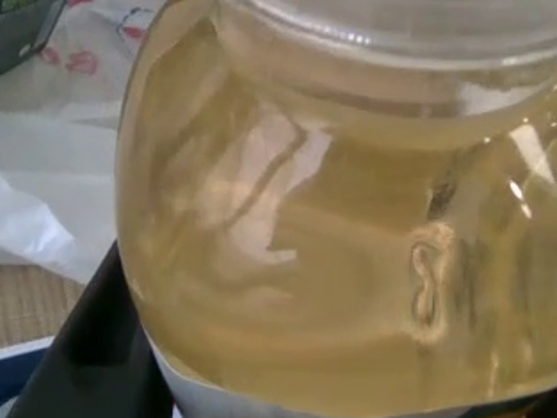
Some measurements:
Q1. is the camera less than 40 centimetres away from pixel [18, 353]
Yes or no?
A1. yes

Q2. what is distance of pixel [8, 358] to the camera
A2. It's roughly 16.1 centimetres from the lens.

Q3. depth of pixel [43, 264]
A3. It's roughly 20.3 centimetres from the lens.

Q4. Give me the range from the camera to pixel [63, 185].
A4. 25.3 centimetres or so.

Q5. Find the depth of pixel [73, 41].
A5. The camera is 31.1 centimetres from pixel [73, 41].

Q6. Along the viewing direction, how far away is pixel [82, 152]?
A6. 27.5 centimetres, roughly.

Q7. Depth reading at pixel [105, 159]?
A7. Maybe 28.0 centimetres.

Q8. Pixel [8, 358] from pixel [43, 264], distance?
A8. That's roughly 4.8 centimetres.

